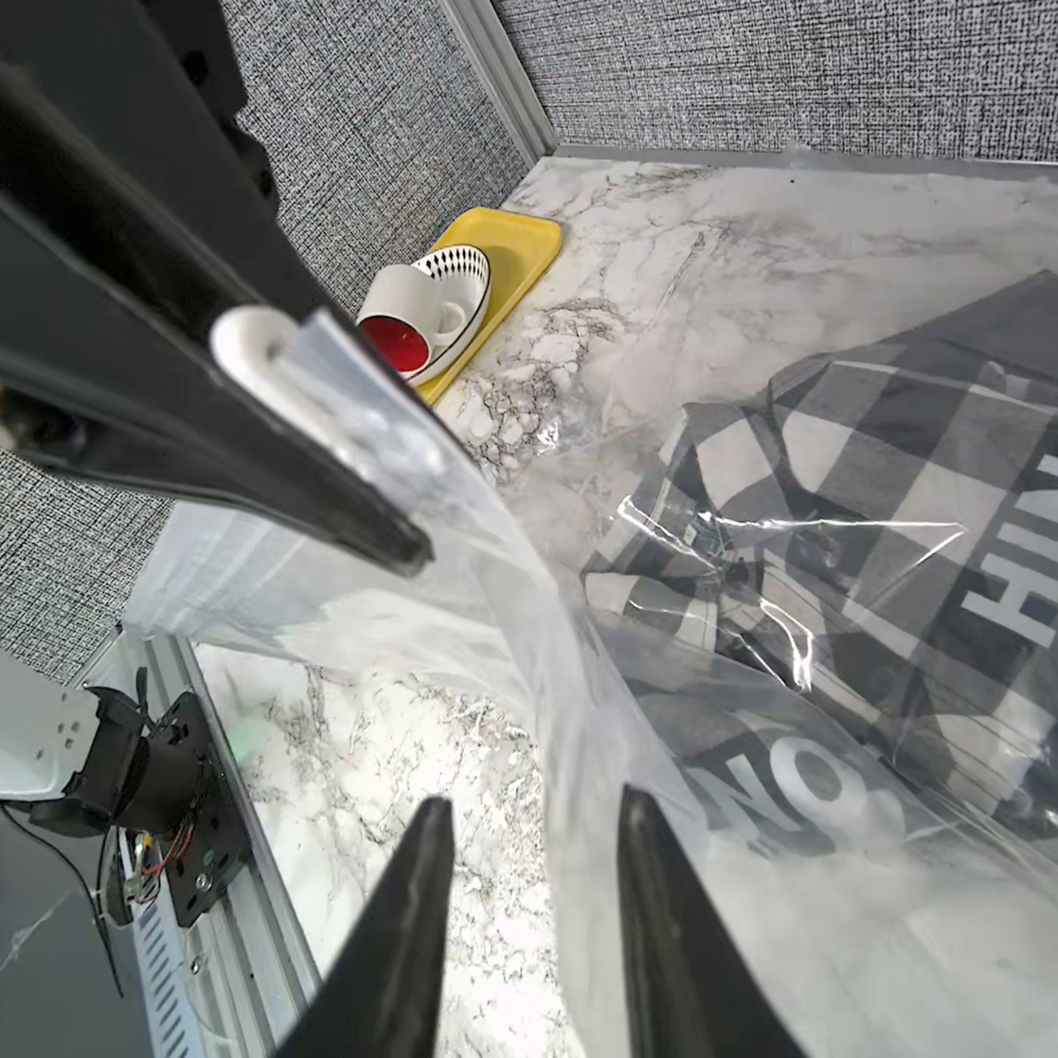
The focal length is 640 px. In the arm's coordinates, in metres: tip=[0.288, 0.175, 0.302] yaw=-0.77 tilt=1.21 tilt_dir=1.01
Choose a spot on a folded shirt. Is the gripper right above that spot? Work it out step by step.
Folded shirt: pixel (927, 532)
Where the gripper would land: (834, 978)
Error right in the image ≈ 0.095 m
Error up in the image ≈ 0.152 m
Image right, in the arm's axes = (cos(yaw), sin(yaw)) = (cos(-0.77), sin(-0.77)) = (0.718, -0.696)
Image up, in the arm's axes = (-sin(yaw), cos(yaw)) = (0.696, 0.718)
Move = error right × image right + error up × image up = 0.095 × (0.718, -0.696) + 0.152 × (0.696, 0.718) = (0.174, 0.043) m
New position = tip + move = (0.288, 0.175) + (0.174, 0.043) = (0.462, 0.218) m
Length of the move = √(0.174² + 0.043²) = 0.179 m
Lined up (within 0.02 m)? 0.179 ≥ 0.02, so no
